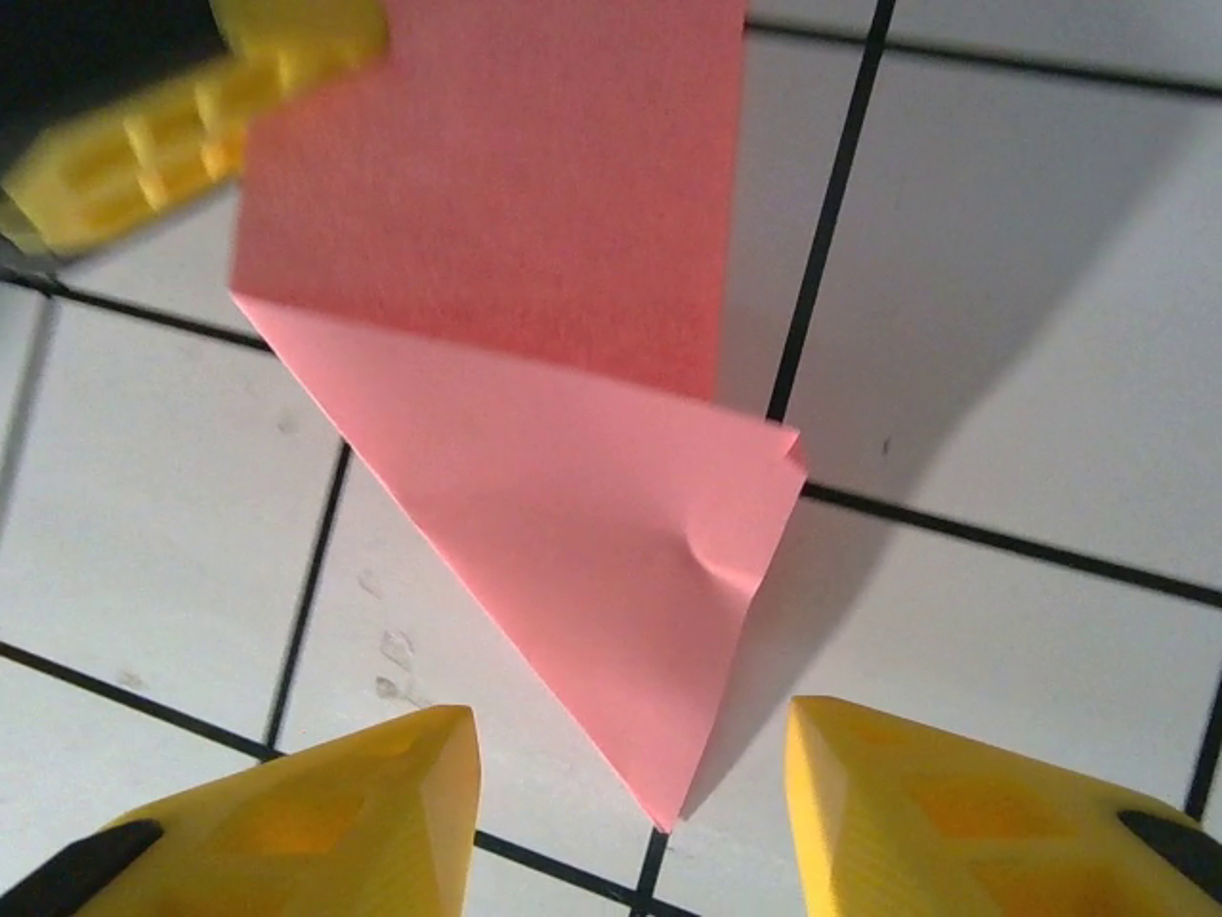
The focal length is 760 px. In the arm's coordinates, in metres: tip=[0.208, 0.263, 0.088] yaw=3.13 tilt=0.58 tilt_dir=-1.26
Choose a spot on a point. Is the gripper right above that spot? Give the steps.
Point: pixel (669, 820)
Where the gripper would land: (690, 656)
Offset right in the image ≈ -0.008 m
Offset up in the image ≈ -0.038 m
Image right, in the arm's axes = (cos(yaw), sin(yaw)) = (cos(3.13), sin(3.13)) = (-1.000, 0.012)
Image up, in the arm's axes = (-sin(yaw), cos(yaw)) = (-0.012, -1.000)
Move = offset right × image right + offset up × image up = -0.008 × (-1.000, 0.012) + (-0.038) × (-0.012, -1.000) = (0.008, 0.038) m
Goal = tip + move = (0.208, 0.263) + (0.008, 0.038) = (0.216, 0.301) m
Distance to move = √(0.008² + 0.038²) = 0.039 m
Lined up (within 0.02 m)? 0.039 ≥ 0.02, so no
